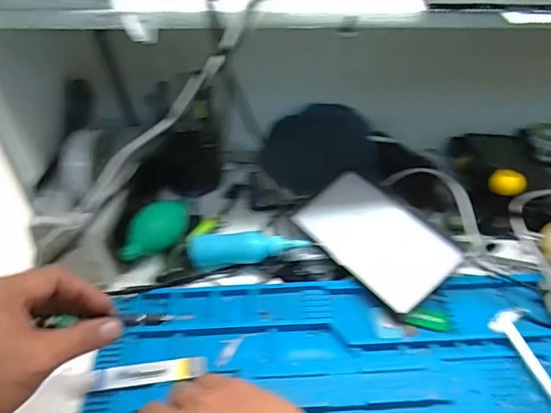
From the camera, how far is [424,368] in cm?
43.6

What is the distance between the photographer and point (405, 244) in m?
0.508

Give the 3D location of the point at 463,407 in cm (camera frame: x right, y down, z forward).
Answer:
(16.6, 17.6, 41.1)

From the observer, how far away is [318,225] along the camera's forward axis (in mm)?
549

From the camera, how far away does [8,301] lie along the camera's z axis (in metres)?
0.330

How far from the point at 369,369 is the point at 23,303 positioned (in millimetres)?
291

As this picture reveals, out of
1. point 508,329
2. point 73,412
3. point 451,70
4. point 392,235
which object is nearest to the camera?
point 73,412

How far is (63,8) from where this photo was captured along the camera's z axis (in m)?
0.374

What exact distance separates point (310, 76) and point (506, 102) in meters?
0.316

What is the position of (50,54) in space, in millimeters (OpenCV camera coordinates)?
(-238, -161, 505)

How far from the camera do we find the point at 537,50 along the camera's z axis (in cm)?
64.7

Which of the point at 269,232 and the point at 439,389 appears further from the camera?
the point at 269,232

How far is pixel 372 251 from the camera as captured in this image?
0.514 meters

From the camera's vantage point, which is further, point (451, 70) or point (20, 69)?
point (451, 70)

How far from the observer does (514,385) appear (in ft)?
1.397

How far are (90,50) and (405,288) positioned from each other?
440mm

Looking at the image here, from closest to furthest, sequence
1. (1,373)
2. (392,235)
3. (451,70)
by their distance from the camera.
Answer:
(1,373)
(392,235)
(451,70)

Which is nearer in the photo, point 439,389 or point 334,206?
point 439,389

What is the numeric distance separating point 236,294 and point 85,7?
0.984ft

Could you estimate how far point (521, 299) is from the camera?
18.94 inches

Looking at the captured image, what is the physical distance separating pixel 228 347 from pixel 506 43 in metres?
0.564

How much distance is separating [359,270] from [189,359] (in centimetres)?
19.4

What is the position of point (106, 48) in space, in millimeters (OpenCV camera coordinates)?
(-188, -177, 532)
